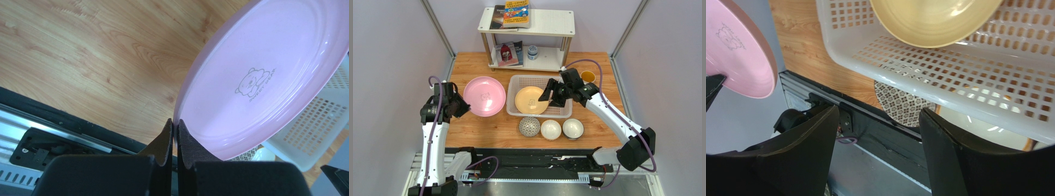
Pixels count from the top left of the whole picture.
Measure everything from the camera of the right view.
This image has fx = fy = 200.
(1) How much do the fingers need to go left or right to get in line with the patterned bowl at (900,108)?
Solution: right 3.7cm
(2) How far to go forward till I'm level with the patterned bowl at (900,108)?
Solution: about 9.4cm
